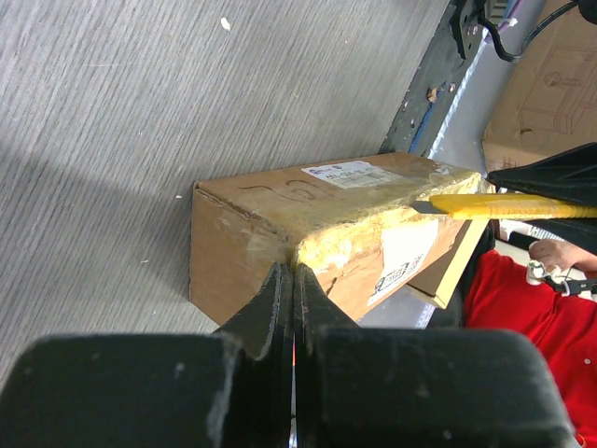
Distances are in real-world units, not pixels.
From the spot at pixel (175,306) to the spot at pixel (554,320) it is 99.8 centimetres.
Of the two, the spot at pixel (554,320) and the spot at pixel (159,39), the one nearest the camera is the spot at pixel (159,39).
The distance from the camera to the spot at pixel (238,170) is 19.9 centimetres.
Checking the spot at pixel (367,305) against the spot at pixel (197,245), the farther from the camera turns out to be the spot at pixel (367,305).
